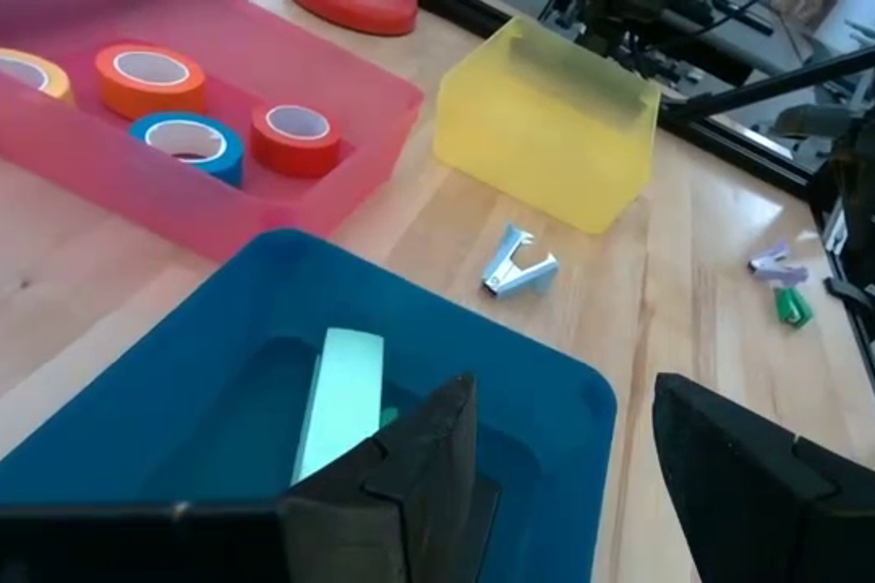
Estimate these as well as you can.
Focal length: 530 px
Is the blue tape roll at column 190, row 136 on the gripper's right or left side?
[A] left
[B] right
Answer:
A
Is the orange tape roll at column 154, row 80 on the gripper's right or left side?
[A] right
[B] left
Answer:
B
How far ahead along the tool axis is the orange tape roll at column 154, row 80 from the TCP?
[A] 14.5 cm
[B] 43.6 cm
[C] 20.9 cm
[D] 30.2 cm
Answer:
D
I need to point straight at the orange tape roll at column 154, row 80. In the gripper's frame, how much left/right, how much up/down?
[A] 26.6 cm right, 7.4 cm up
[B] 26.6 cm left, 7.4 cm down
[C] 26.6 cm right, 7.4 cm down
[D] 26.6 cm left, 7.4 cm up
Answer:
D
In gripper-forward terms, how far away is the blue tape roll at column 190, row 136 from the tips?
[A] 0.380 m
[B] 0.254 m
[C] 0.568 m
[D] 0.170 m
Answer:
B
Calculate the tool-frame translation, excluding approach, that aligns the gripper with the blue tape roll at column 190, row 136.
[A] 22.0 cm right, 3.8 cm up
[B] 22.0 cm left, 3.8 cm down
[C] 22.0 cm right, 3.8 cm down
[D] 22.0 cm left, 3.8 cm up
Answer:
D
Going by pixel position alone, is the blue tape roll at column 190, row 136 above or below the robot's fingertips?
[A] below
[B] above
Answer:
B
